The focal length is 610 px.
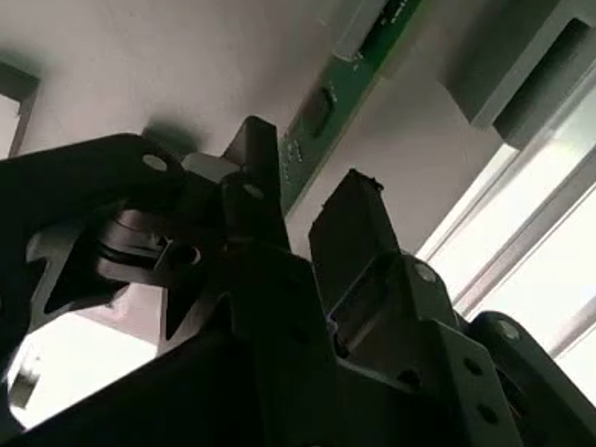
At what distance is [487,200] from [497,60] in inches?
2.24

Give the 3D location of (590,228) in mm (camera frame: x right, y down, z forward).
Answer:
(90, 1, 191)

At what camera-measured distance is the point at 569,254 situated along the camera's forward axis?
0.197 metres

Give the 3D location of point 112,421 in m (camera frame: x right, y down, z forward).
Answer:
(-0.021, 0.022, 0.067)

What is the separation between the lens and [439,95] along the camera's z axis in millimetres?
160

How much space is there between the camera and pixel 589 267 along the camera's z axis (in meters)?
0.200

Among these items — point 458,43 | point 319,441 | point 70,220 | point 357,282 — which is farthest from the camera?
point 458,43

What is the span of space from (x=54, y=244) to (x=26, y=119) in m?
0.083

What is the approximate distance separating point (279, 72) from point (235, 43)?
0.044ft

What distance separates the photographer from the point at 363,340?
0.405 ft

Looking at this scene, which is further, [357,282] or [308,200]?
[308,200]

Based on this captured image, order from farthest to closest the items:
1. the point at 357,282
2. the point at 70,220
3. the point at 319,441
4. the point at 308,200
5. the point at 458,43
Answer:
the point at 308,200, the point at 458,43, the point at 357,282, the point at 70,220, the point at 319,441

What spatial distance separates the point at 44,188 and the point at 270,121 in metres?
0.081

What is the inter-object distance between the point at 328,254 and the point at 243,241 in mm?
50

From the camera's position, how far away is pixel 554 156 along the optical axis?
178mm

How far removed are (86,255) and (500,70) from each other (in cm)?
9.7

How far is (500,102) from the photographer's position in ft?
0.450

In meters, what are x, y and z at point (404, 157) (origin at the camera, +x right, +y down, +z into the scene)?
(0.029, -0.018, 0.170)

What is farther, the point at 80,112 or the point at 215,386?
the point at 80,112

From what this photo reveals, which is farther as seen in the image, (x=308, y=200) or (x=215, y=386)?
(x=308, y=200)

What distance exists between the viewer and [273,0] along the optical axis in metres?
0.146

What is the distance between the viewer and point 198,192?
0.118 meters

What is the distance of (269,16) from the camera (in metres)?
0.147
